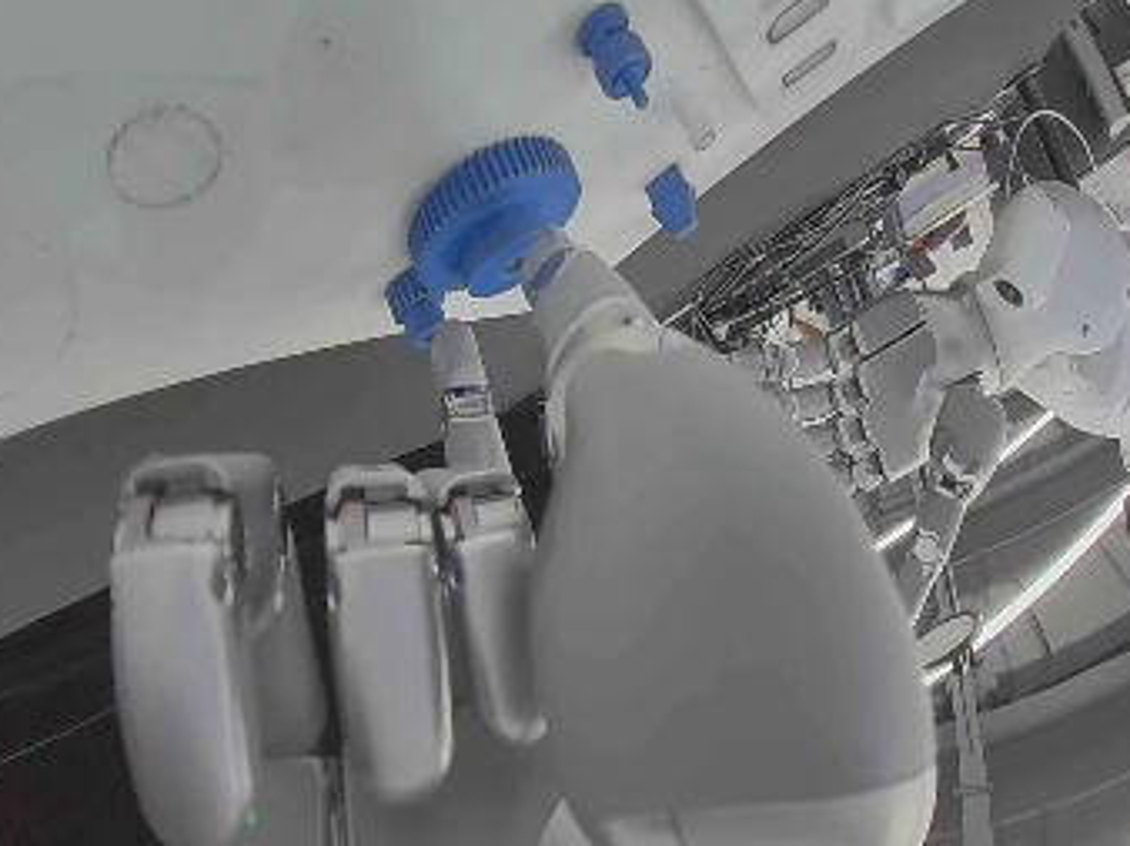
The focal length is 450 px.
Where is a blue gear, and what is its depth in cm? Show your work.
Location: (476, 225)
Edges: (425, 285), (562, 147)
Apparent size = sqrt((562 - 425)^2 + (285 - 147)^2) = 194 px
Real size ≈ 5.6 cm
Depth = focal length * real size / apparent size = 450 * 5.6 / 194 = 13.0 cm
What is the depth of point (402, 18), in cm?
6.9
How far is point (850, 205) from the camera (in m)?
0.48
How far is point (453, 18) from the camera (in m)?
0.07
